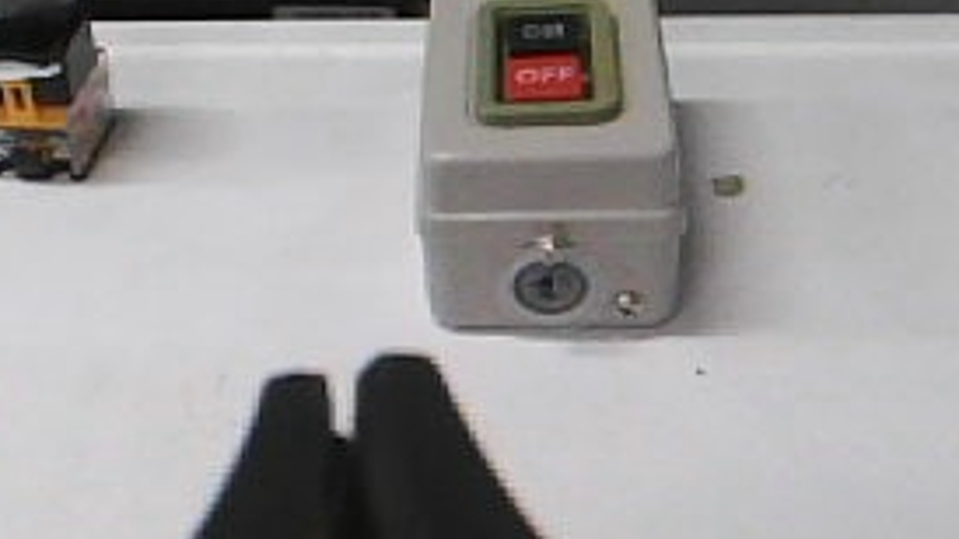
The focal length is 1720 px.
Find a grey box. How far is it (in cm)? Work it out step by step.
Pixel: (551, 141)
Opposite edges: (421, 140), (680, 140)
Span in the image = 680 - 421 = 259 px
Real span ≈ 5.6 cm
Depth = focal length * real span / span in the image = 1720 * 5.6 / 259 = 37.2 cm
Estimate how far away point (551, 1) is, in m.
0.425
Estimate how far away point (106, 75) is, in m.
0.478
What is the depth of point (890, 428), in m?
0.359
